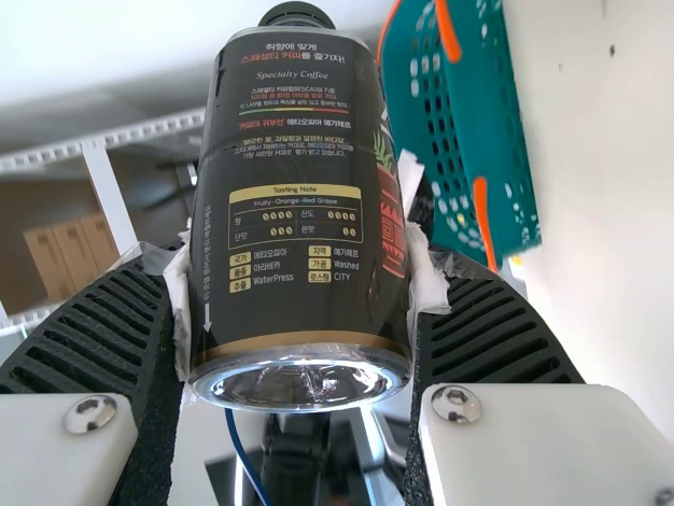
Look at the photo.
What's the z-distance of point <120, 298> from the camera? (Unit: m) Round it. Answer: Point <120, 298> has a depth from the camera of 0.09 m.
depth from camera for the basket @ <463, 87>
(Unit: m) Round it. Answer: The basket @ <463, 87> sits 0.43 m from the camera.
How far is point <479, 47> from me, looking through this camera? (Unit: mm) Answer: Seen from the camera, point <479, 47> lies at a depth of 431 mm.
